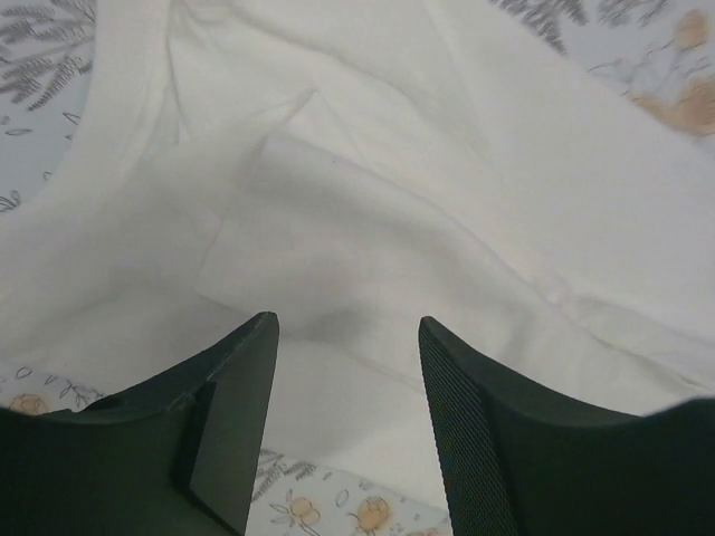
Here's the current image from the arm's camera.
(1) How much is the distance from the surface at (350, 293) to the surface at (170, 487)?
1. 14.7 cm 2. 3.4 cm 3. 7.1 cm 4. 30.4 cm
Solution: 1. 14.7 cm
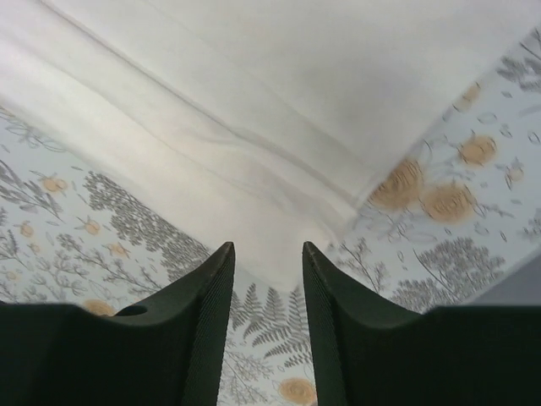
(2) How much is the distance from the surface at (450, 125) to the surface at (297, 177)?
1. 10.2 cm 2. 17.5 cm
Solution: 1. 10.2 cm
